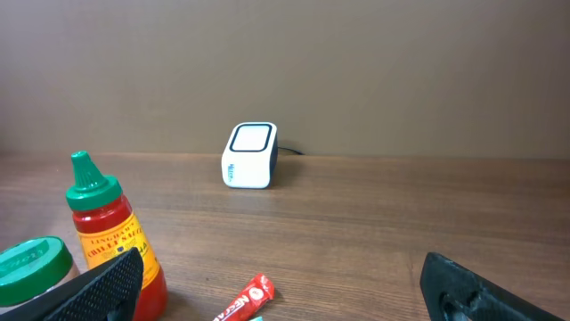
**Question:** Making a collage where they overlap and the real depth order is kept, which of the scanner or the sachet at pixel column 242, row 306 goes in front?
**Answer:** the sachet

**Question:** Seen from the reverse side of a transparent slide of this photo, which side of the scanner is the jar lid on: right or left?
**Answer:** right

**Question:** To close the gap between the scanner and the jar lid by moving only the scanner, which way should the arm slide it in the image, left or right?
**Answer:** left

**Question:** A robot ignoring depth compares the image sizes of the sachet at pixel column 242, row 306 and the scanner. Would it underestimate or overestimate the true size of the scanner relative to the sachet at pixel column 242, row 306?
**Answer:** underestimate

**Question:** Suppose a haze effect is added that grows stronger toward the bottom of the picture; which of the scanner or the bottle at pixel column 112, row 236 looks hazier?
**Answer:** the bottle

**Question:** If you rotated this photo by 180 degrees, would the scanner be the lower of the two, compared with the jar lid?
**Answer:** yes

